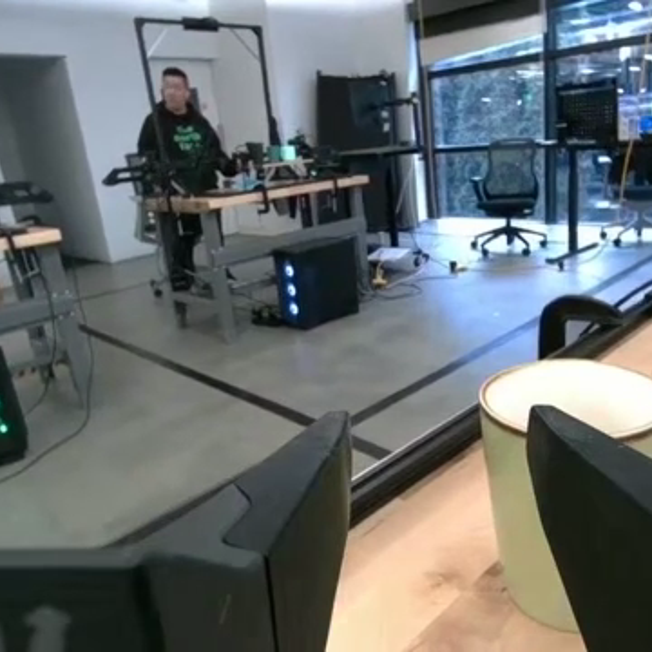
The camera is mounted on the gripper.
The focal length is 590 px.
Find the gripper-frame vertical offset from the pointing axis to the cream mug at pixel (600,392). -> down by 0.075 metres
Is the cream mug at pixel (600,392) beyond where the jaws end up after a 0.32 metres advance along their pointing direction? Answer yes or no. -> no
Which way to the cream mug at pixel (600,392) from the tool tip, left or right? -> right
